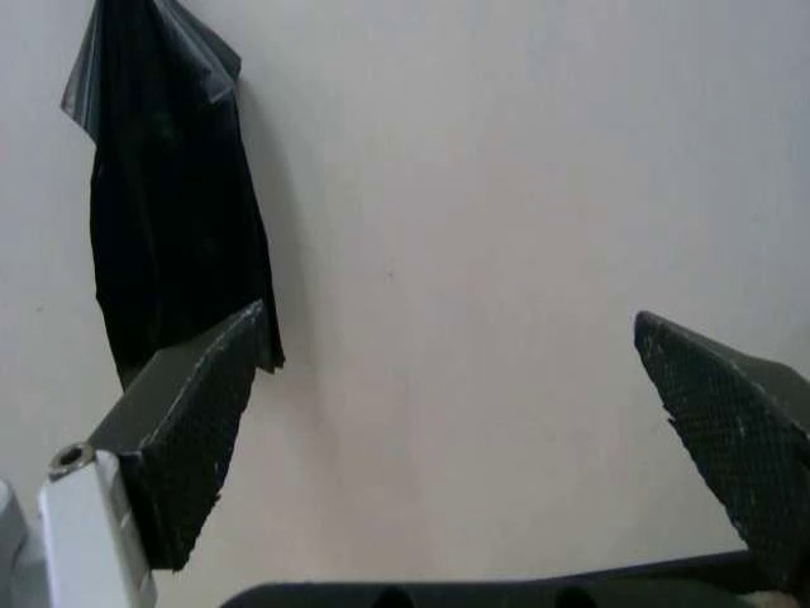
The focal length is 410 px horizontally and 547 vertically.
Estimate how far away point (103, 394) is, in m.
0.590
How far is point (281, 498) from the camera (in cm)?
60.7
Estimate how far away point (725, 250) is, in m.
0.471
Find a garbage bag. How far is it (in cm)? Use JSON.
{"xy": [181, 259], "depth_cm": 47.5}
